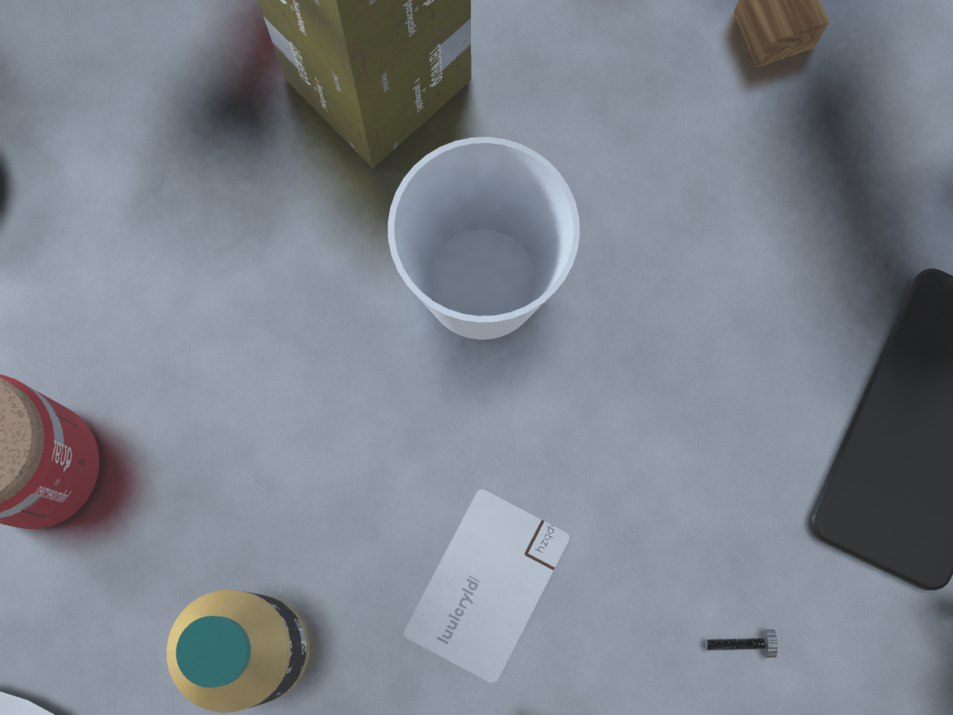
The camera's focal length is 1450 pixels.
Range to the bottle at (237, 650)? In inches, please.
24.3 inches
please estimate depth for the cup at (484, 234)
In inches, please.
30.8 inches
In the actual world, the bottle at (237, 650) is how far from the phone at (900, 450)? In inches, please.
14.2 inches
